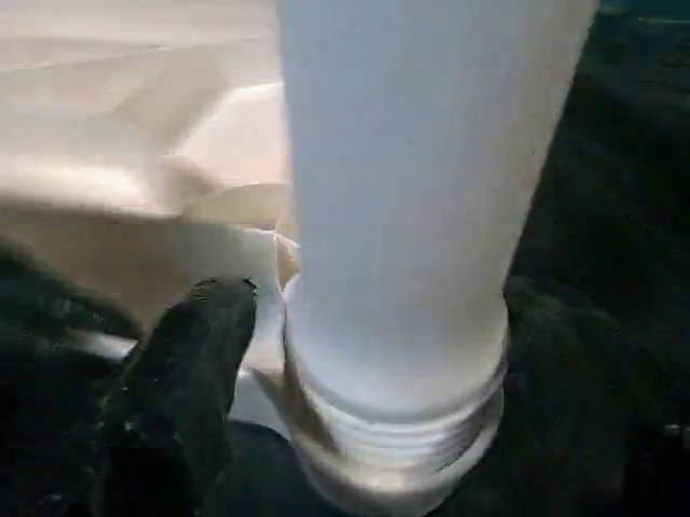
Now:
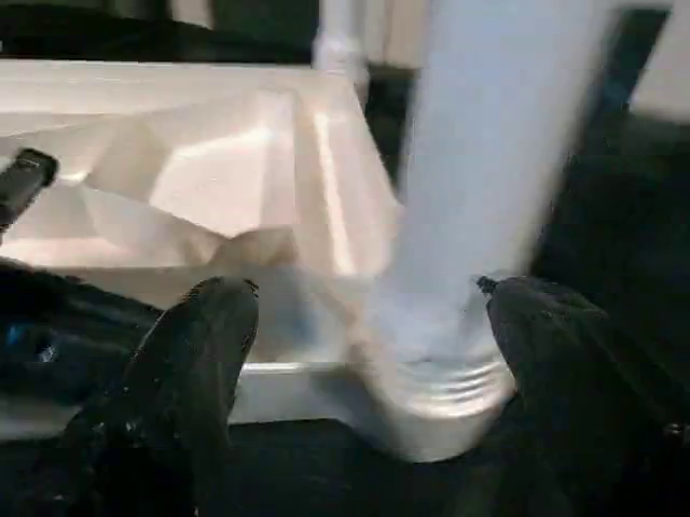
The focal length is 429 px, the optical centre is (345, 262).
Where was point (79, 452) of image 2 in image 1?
on the gripper
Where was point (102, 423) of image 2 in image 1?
on the gripper
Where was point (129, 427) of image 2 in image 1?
on the gripper
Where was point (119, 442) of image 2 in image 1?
on the gripper
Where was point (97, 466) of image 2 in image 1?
on the gripper
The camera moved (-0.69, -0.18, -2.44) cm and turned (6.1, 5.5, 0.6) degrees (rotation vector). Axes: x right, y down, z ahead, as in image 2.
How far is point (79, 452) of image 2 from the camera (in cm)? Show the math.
Same point in image 1: it moves with the camera, so can't triangulate
Depth by eye ≈ 5.6 cm
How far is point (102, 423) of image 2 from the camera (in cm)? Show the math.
Same point in image 1: it moves with the camera, so can't triangulate
Depth by eye ≈ 6.0 cm
